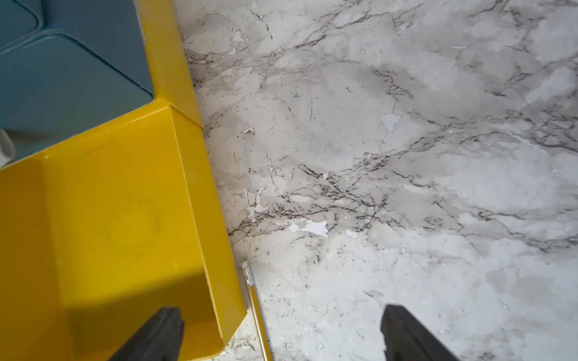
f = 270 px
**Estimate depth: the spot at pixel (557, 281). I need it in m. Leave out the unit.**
0.208

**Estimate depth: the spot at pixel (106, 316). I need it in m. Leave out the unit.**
0.245

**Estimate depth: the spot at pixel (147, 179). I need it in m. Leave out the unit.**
0.252

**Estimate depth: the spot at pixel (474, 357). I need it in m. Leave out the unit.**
0.209

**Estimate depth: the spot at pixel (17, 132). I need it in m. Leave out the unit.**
0.158

